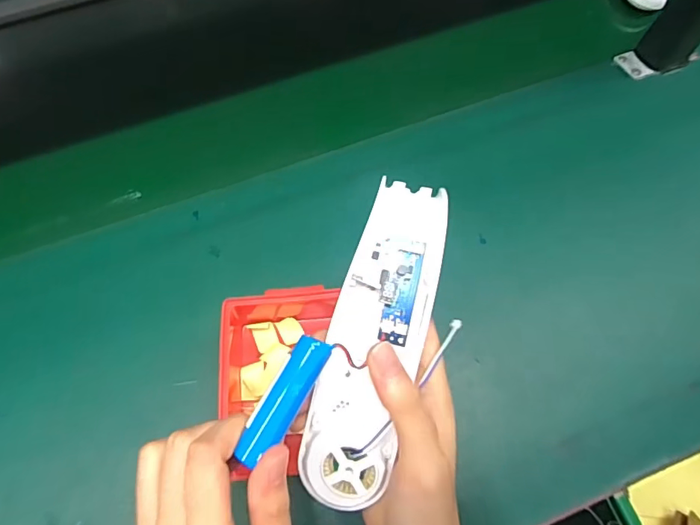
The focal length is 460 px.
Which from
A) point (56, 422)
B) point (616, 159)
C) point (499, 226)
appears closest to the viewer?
point (56, 422)

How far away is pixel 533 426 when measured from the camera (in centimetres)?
42.6

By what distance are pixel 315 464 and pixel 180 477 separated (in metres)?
0.079

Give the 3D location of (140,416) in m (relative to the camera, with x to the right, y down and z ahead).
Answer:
(-0.187, 0.134, 0.401)

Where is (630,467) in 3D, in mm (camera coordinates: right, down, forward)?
(222, 162, 417)

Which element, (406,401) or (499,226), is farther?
(499,226)

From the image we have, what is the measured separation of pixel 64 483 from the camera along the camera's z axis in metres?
0.374

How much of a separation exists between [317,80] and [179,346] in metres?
0.348

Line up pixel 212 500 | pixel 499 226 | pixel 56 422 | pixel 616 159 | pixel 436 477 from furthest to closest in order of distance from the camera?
pixel 616 159 > pixel 499 226 > pixel 56 422 > pixel 436 477 > pixel 212 500

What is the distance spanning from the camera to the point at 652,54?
0.574 metres

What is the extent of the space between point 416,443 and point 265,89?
433mm

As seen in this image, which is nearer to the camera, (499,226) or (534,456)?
(534,456)

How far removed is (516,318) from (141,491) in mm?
360

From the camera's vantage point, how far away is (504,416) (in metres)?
0.426

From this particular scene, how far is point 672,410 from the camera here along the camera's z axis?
1.416ft

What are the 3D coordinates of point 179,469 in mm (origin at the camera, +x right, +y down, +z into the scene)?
(-80, 94, 215)

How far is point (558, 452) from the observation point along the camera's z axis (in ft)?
1.376

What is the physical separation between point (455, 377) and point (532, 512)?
109mm

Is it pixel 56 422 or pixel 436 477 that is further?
pixel 56 422

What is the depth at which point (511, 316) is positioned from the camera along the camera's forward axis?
46.7 centimetres

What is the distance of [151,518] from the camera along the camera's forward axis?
216 millimetres

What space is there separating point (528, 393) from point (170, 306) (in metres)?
0.338

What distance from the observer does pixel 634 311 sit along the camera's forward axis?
0.491 metres
